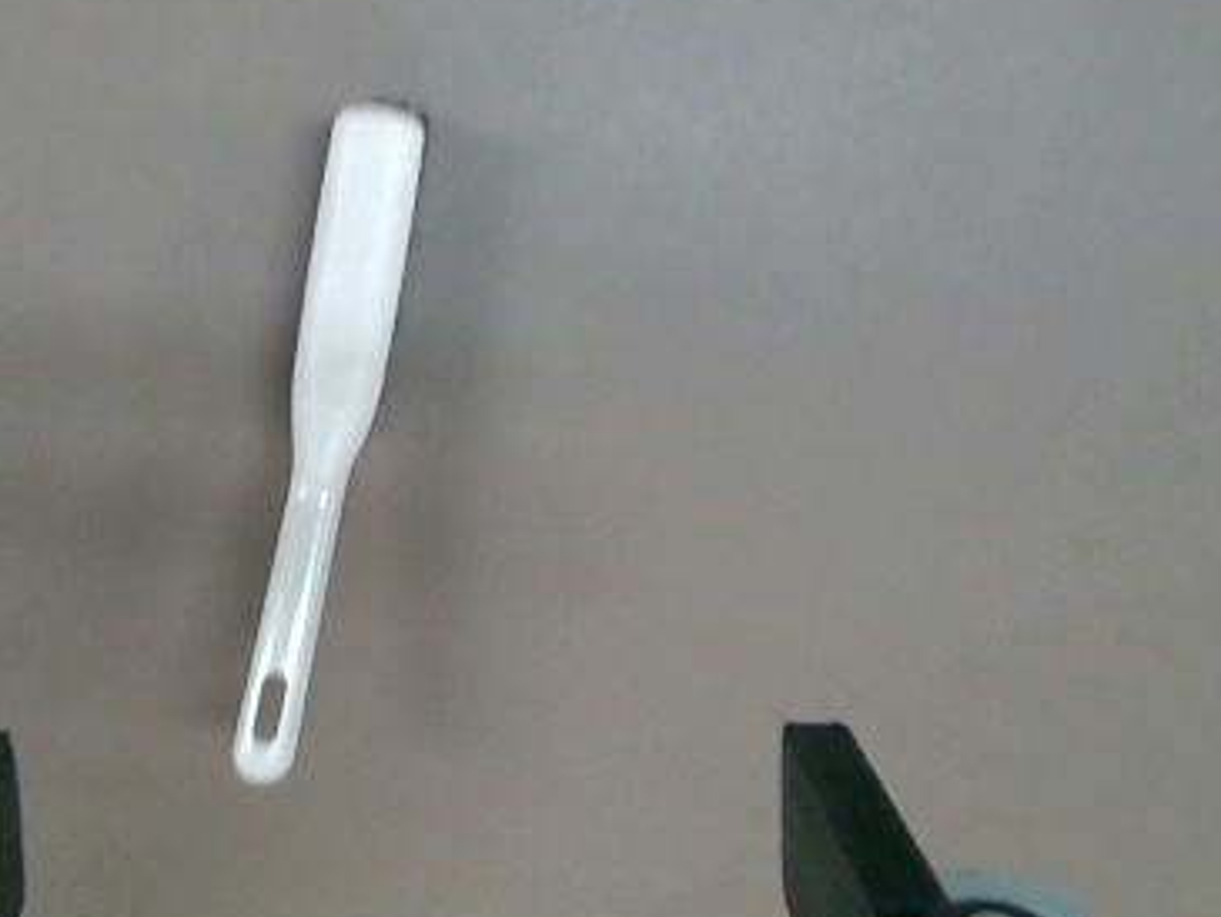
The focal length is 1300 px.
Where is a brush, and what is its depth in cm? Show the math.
Location: (329, 423)
Opposite edges: (270, 784), (384, 104)
Size in pixels = sqrt((384 - 270)^2 + (784 - 104)^2) = 689 px
Actual size: about 28.2 cm
Distance = focal length * actual size / size in pixels = 1300 * 28.2 / 689 = 53.2 cm
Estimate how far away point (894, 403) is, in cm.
59.0
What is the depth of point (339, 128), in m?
0.542
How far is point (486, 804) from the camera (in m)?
0.604
